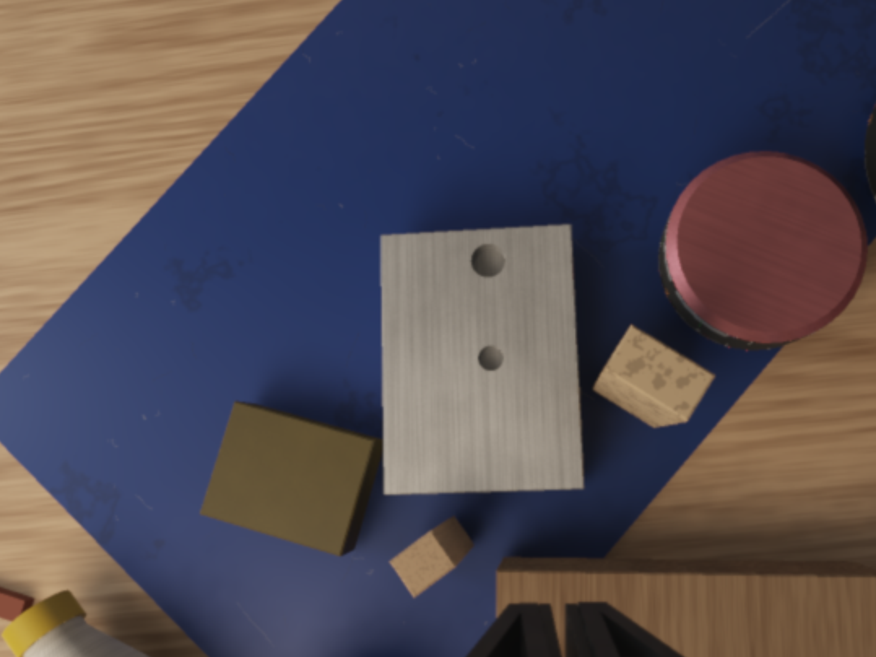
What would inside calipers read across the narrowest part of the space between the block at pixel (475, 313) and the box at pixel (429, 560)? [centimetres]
1.2 cm
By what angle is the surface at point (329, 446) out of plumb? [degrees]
90°
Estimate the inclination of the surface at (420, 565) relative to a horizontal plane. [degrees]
0°
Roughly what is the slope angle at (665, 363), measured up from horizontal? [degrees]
0°
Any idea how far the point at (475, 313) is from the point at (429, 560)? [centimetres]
10.5 cm
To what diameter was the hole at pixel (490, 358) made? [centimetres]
1.1 cm
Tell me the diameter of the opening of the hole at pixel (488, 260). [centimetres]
1.5 cm
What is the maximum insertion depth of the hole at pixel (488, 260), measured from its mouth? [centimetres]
1.1 cm
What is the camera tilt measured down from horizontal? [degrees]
77°
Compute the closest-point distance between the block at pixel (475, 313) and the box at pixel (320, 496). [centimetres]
0.7 cm
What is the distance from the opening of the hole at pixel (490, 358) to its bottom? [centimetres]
0.8 cm
